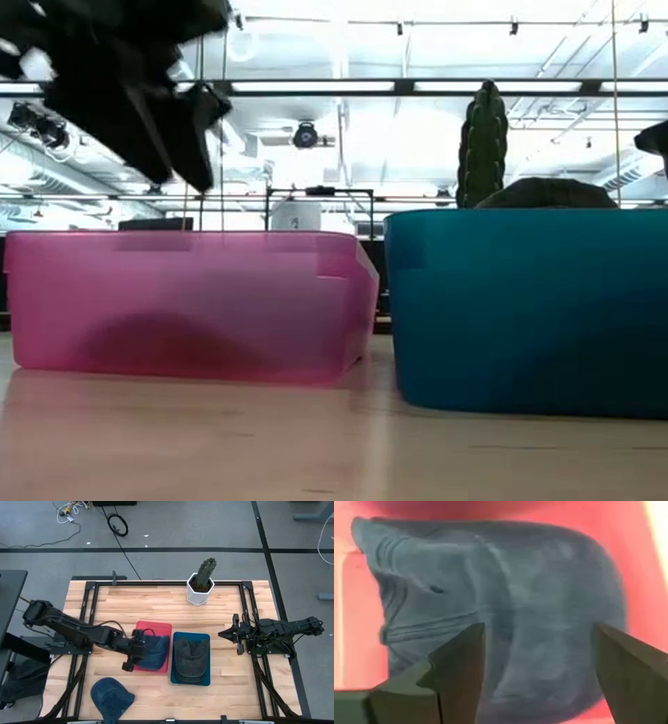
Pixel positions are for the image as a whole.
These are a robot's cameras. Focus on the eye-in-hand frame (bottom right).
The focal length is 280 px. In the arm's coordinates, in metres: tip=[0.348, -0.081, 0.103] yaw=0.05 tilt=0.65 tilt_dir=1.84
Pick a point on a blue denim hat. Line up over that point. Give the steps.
Blue denim hat: pixel (504, 620)
Spot straight below the gripper: (548, 648)
Gap right in the image ≈ -0.025 m
Gap up in the image ≈ 0.016 m
Image right, in the arm's axes = (cos(yaw), sin(yaw)) = (cos(0.05), sin(0.05)) = (0.999, 0.050)
Image up, in the arm's axes = (-sin(yaw), cos(yaw)) = (-0.050, 0.999)
Move = gap right × image right + gap up × image up = -0.025 × (0.999, 0.050) + 0.016 × (-0.050, 0.999) = (-0.026, 0.015) m
Goal = tip + move = (0.348, -0.081) + (-0.026, 0.015) = (0.322, -0.066) m
Distance to move = √((-0.026)² + 0.015²) = 0.030 m
Already lined up (within 0.02 m)? 0.030 ≥ 0.02, so no
